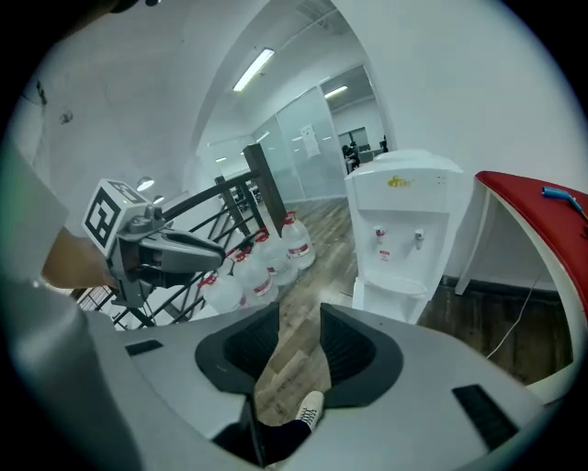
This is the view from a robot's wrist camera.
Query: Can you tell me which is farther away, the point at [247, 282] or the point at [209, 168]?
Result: the point at [209, 168]
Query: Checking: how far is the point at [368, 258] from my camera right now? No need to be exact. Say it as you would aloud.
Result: forty-eight centimetres
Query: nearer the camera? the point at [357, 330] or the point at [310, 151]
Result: the point at [357, 330]
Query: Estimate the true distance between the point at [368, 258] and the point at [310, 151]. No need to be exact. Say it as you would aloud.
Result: two hundred ninety-three centimetres
